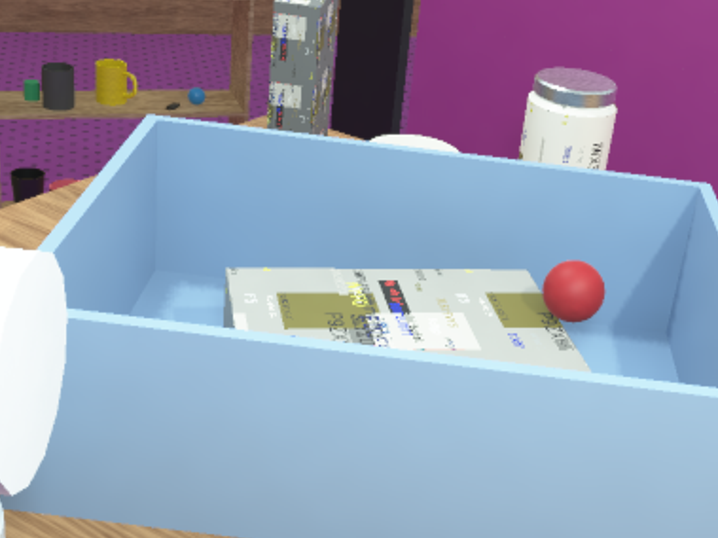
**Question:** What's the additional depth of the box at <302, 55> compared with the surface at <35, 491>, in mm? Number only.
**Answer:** 344

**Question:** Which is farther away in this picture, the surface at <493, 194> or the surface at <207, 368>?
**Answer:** surface at <493, 194>

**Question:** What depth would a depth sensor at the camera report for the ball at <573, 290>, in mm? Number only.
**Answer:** 749

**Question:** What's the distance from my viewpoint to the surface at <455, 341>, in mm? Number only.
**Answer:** 731

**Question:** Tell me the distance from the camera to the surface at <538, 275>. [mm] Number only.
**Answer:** 880

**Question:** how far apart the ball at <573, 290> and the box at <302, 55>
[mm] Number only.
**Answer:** 351

